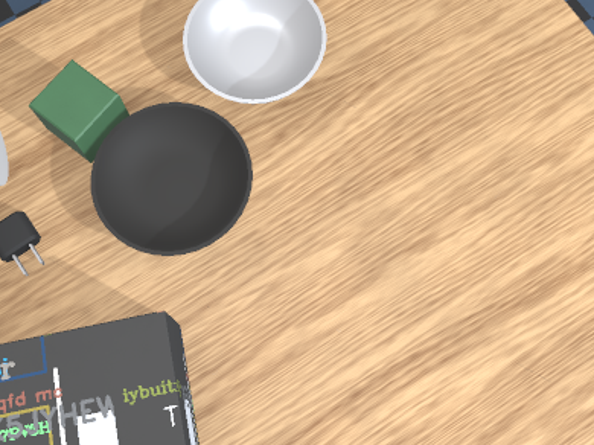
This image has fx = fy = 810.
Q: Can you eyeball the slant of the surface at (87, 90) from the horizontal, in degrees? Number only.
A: 0
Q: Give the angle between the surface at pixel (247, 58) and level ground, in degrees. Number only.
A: 0
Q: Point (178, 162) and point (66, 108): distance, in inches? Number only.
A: 3.3
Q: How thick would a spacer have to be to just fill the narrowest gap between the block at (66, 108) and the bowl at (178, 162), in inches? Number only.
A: 0.2
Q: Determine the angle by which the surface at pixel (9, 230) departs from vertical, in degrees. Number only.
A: 90
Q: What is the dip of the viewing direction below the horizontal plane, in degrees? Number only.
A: 74
